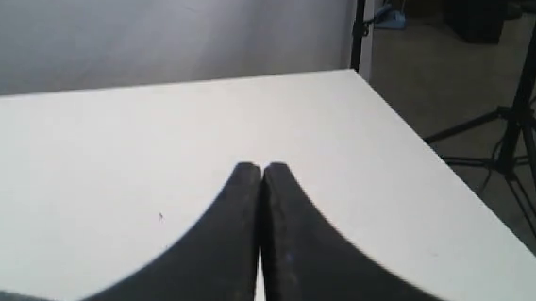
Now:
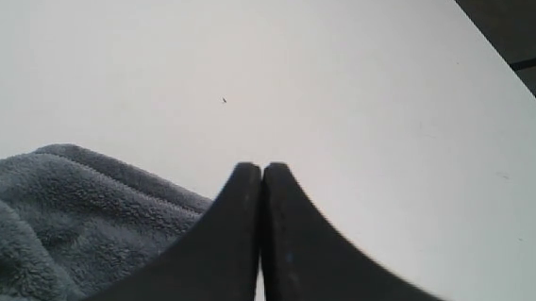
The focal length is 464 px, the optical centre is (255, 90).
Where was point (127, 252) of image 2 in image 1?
out of view
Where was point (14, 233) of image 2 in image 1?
out of view
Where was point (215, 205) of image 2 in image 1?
on the gripper
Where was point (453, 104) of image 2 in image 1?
[379, 193]
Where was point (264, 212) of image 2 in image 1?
on the gripper
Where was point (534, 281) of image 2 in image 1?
out of view
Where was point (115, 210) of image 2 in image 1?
out of view
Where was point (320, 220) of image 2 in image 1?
on the gripper
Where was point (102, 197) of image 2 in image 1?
out of view
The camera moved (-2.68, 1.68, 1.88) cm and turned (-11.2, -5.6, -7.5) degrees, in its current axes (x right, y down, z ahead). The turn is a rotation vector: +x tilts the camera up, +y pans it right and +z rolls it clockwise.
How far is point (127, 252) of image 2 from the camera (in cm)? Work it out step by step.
Match in image 1: out of view, so can't triangulate
Estimated depth ≈ 27.8 cm
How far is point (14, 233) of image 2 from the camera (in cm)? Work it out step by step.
Match in image 1: out of view, so can't triangulate
Estimated depth ≈ 24.8 cm
